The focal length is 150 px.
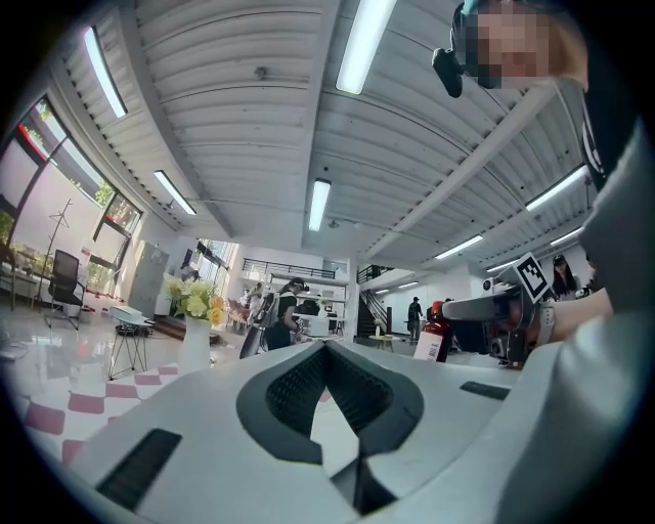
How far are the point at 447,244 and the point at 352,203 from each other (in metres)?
2.833

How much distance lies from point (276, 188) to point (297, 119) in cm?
122.6

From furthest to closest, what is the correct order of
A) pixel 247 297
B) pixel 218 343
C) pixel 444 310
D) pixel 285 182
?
pixel 247 297
pixel 218 343
pixel 285 182
pixel 444 310

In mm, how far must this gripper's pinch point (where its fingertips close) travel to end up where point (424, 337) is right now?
174

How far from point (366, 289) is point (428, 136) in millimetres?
5172

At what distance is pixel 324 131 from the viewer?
145.2 centimetres

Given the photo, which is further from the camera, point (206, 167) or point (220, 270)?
point (220, 270)

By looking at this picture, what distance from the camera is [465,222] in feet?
8.198

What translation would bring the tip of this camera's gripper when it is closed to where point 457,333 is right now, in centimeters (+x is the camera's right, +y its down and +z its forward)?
(18.0, 5.1, 6.0)

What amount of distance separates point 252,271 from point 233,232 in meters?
1.777

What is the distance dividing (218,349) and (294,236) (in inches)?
125.47

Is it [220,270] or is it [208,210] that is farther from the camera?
[220,270]

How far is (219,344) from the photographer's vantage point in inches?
116.85

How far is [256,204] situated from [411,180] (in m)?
2.727

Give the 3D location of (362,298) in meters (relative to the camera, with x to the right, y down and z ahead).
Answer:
(1.412, 1.512, 5.973)

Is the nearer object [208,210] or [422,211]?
[422,211]

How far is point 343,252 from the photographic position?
4.343 m

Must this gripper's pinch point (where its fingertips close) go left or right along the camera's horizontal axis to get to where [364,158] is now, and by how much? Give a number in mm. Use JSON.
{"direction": "right", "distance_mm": 472}

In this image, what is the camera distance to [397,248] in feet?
13.134

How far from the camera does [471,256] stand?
3903 mm

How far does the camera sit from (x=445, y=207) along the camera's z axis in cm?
227.0

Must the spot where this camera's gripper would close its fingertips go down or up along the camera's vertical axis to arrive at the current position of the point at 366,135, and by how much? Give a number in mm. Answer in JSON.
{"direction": "up", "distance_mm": 1482}

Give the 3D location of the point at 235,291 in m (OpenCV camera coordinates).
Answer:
(-3.320, 1.113, 5.061)

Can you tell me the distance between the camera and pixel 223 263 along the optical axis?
16.688 feet

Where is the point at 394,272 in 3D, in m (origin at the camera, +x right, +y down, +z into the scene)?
(2.464, 0.448, 5.387)

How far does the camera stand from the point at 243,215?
313.6 centimetres

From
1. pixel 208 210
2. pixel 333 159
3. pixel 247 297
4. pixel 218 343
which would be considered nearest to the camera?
pixel 333 159
